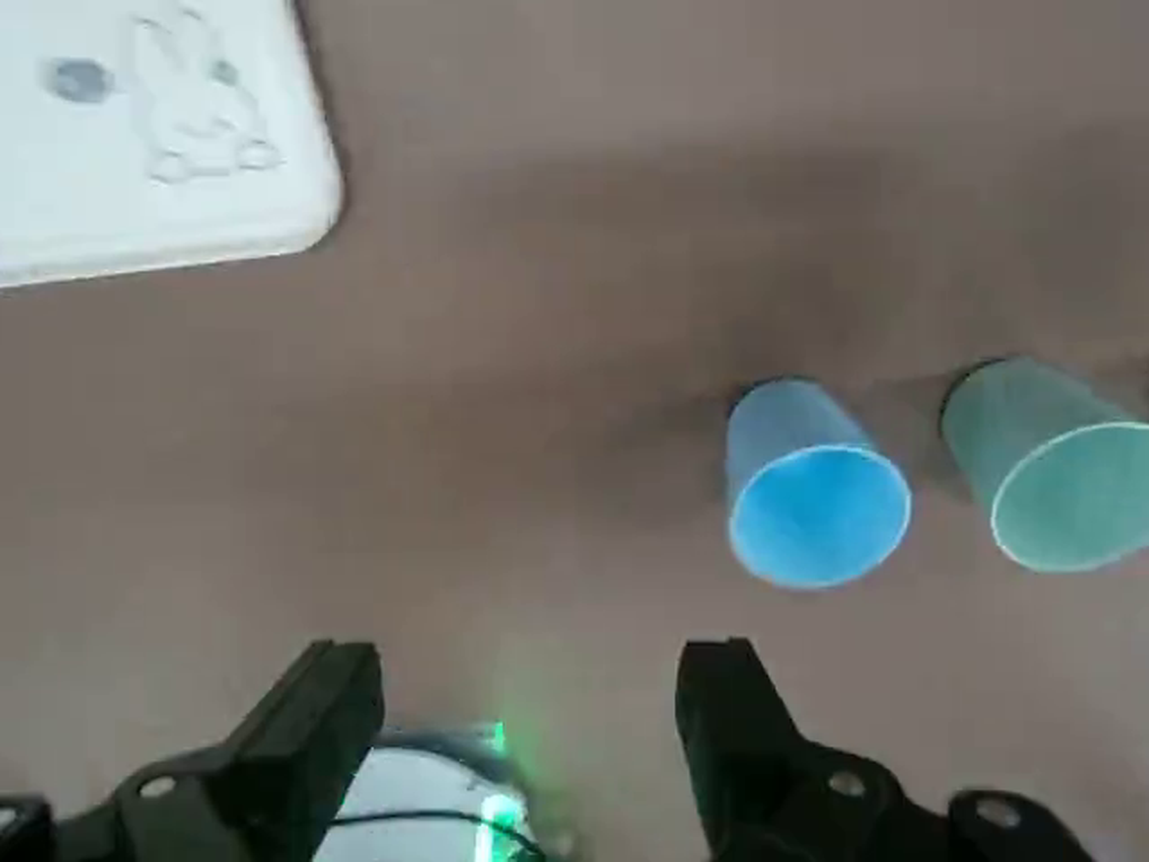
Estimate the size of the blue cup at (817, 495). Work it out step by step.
Actual span ≈ 10.0 cm
Edges: (817, 383), (817, 588)
Apparent span = 588 - 383 = 205 px
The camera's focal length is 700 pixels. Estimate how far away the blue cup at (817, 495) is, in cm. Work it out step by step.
Depth = focal length × actual span / apparent span = 700 × 10.0 / 205 = 34.1 cm
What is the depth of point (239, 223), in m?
0.323
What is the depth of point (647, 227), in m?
0.320
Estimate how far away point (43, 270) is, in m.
0.335
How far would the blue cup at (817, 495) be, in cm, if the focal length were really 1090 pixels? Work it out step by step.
Depth = focal length × actual span / apparent span = 1090 × 10.0 / 205 = 53.2 cm
